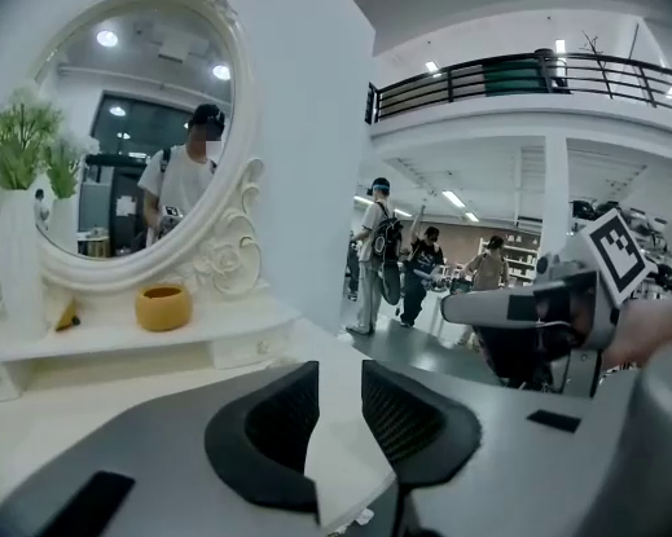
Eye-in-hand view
What's the depth of the spot at pixel (483, 255) in this frame? Roughly is fine. Write numbers in words. Answer: Eight feet.
How far does the spot at pixel (448, 175) lie from the point of view of this shot? Roughly is fine. Write numbers in words. Answer: Eleven feet.
Compared with the spot at pixel (479, 262), is the spot at pixel (426, 163) farther from the camera? Answer: Yes.
What's the depth of the spot at pixel (431, 98) in this frame? Roughly is fine. Write numbers in words. Answer: Seven feet.
I'm trying to figure out if the spot at pixel (400, 106) or the spot at pixel (171, 374) is closer to the camera. Which? Answer: The spot at pixel (171, 374).
Give the 3D distance separating the spot at pixel (400, 106) and the spot at pixel (171, 374). Roughly is fine. Write numbers in words. Answer: Twelve feet.
